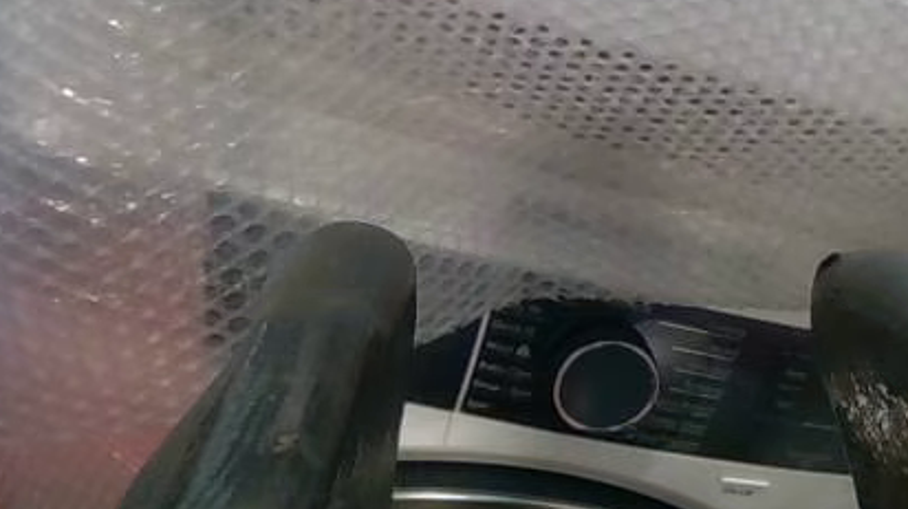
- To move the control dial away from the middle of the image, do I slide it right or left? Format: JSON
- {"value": "right"}
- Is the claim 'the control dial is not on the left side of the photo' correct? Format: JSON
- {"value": "yes"}
